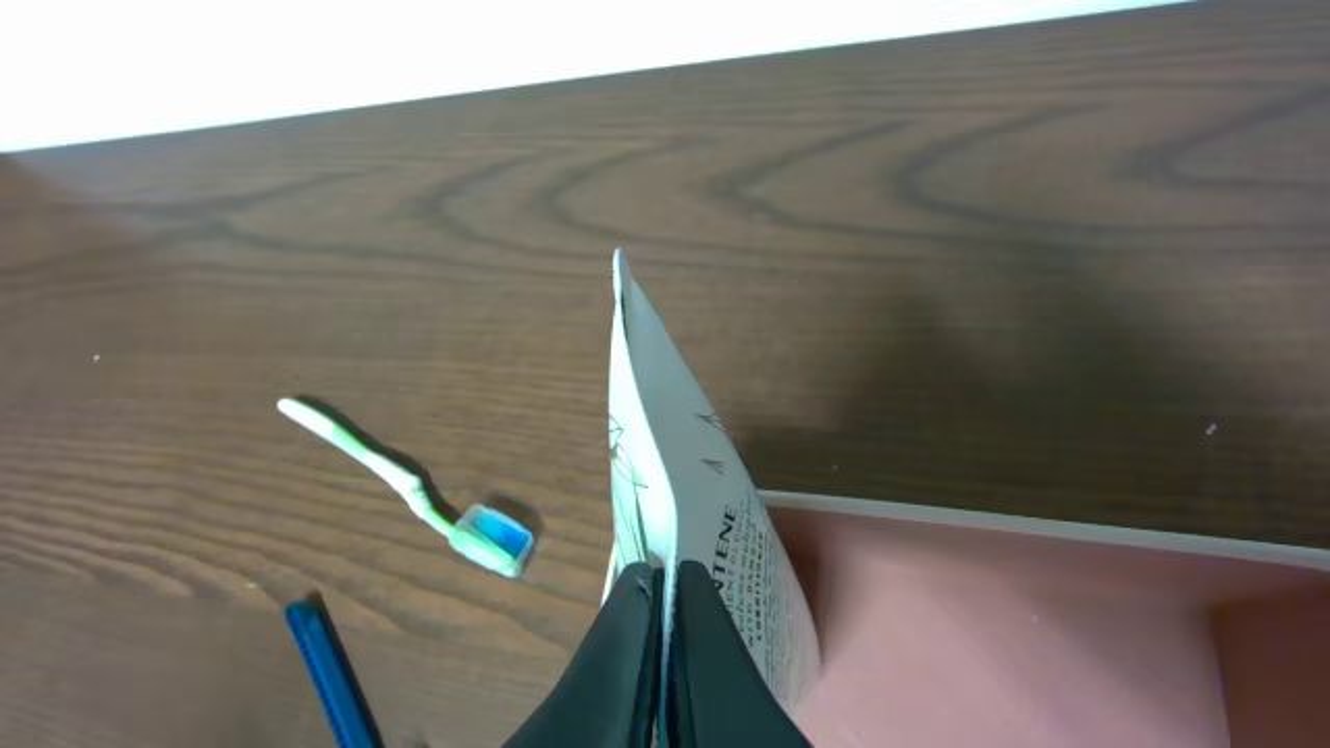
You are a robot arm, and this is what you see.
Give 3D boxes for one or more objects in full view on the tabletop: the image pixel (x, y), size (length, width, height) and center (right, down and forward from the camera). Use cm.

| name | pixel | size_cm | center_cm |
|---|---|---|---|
| green toothbrush | [487, 537] | [12.1, 2.4, 1.5] | [-11.4, 6.1, 32.9] |

